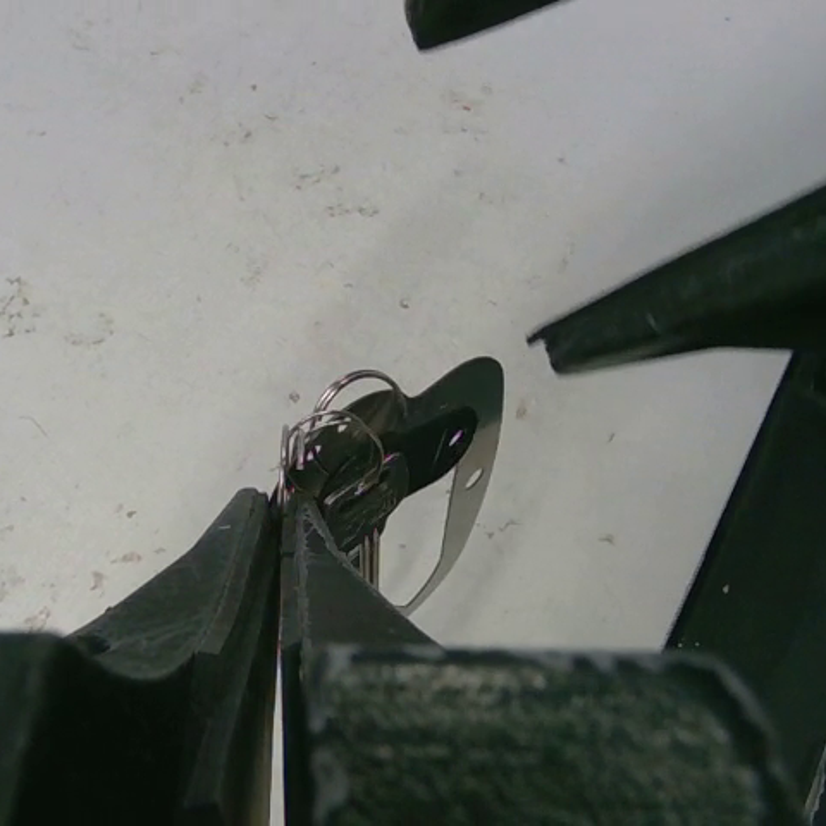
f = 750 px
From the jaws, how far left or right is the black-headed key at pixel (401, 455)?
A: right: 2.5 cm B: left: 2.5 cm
A: right: 2.5 cm

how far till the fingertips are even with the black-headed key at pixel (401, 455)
1.0 cm

